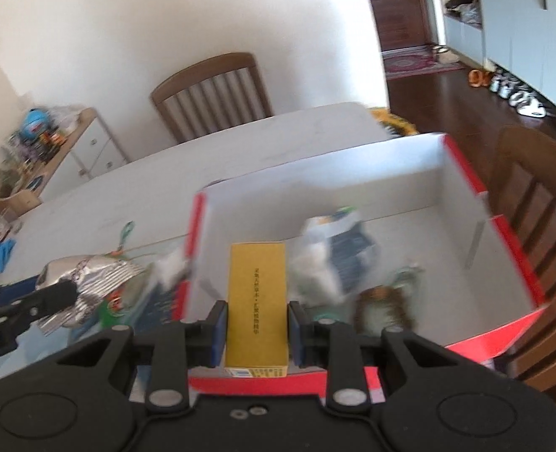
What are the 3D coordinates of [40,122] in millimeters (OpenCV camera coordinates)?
(-1081, -489, 1073)

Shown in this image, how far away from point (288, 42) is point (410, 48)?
7.043 ft

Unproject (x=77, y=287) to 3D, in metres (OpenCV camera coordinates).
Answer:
(-0.127, 0.039, 0.166)

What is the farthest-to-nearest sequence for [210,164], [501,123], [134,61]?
[501,123] > [134,61] > [210,164]

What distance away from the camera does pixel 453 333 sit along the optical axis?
259 mm

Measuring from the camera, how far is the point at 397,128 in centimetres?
126.9

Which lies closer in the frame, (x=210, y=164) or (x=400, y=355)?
(x=400, y=355)

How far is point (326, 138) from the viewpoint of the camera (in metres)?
0.536

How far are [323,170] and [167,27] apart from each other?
112.2 centimetres

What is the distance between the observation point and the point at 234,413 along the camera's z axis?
5.2cm

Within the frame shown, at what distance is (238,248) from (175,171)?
51.0cm

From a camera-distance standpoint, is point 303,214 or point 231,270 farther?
point 303,214

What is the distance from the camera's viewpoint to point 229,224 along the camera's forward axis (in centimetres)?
38.0

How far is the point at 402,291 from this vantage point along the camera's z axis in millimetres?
278

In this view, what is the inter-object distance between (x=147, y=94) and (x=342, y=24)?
2.931ft

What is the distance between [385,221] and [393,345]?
315mm

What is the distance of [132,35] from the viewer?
39.84 inches

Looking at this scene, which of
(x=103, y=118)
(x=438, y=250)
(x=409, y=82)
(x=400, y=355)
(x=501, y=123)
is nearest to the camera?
(x=400, y=355)

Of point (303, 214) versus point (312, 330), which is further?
point (303, 214)

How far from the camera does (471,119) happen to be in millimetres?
1668

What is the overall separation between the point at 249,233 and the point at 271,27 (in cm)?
105.4

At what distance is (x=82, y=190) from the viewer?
730 millimetres

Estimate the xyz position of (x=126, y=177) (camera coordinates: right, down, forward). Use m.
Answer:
(-0.355, -0.116, 0.673)
